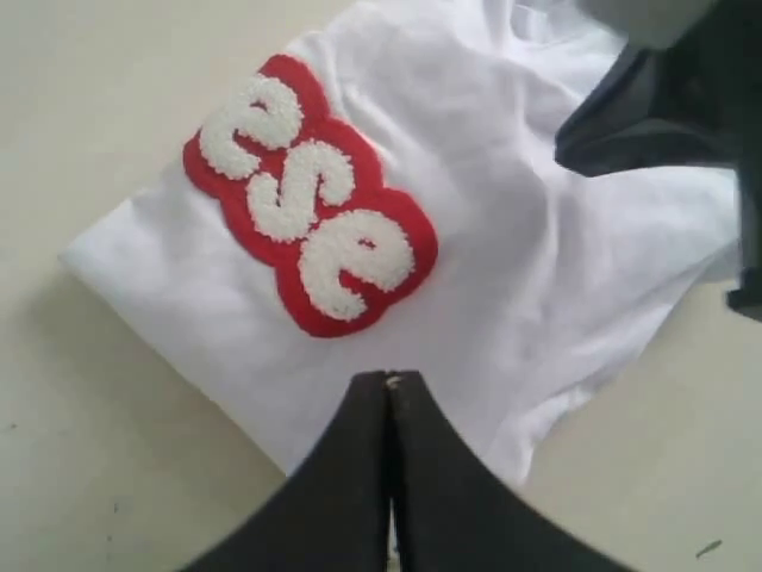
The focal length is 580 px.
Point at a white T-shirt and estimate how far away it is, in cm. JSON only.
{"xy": [385, 221], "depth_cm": 22.9}
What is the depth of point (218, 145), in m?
0.241
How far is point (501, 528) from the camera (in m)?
0.066
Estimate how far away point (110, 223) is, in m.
0.254
